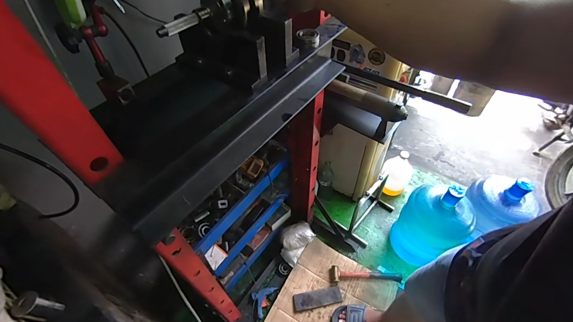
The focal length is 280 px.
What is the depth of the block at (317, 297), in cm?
123.8
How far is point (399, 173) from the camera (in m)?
1.44
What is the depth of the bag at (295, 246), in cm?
136.1
